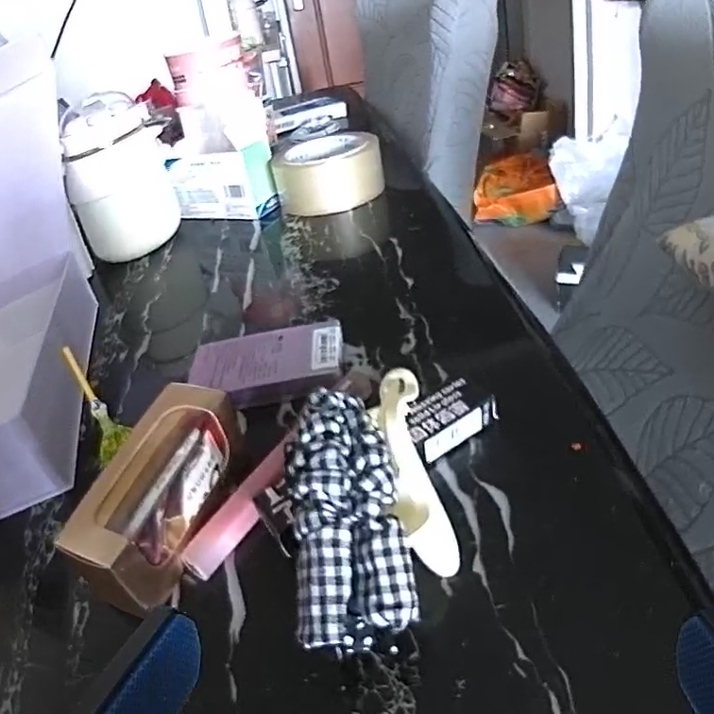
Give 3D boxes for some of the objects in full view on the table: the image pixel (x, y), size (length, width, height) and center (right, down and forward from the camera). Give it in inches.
black white checkered cloth: [357, 583]; [3.2, 1.5, 2.5]; [-0.1, 2.5, 7.9] in

